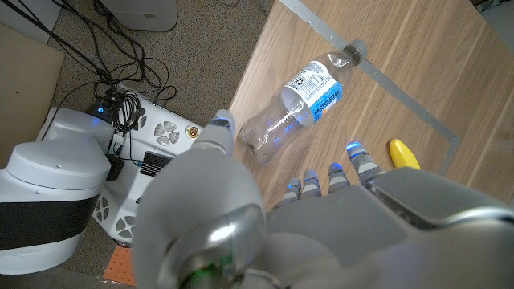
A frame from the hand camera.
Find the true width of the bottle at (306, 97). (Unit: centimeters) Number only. 6.1
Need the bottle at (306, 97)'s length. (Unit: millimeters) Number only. 214
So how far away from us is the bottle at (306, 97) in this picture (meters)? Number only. 0.227
